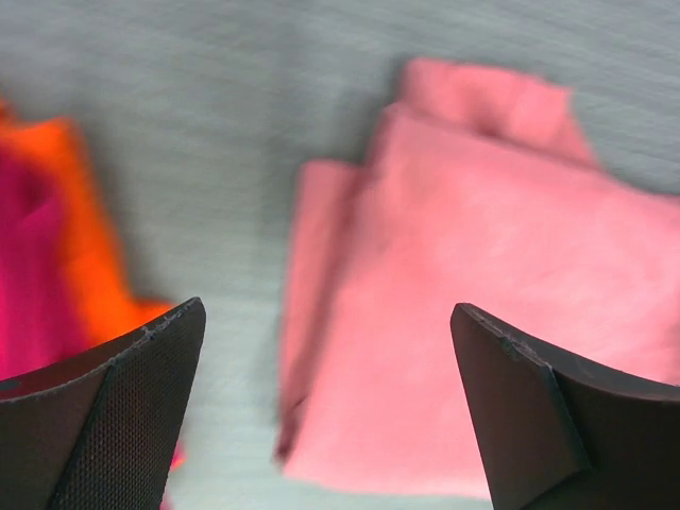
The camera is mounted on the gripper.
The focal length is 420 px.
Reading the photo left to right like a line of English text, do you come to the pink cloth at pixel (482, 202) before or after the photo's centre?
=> after
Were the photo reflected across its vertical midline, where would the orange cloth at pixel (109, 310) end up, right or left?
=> right
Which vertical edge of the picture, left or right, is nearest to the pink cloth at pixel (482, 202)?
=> right
